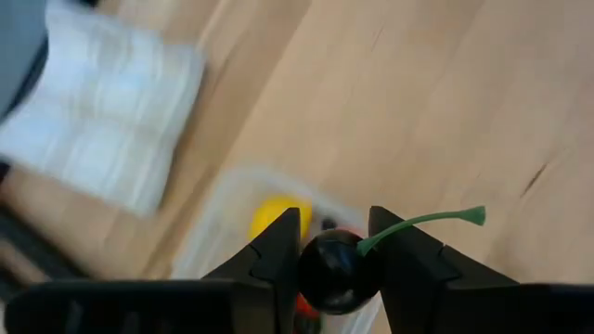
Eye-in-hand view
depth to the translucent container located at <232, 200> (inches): 11.3
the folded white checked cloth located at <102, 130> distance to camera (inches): 10.8
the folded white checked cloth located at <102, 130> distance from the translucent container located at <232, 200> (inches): 5.3
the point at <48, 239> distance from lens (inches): 12.5
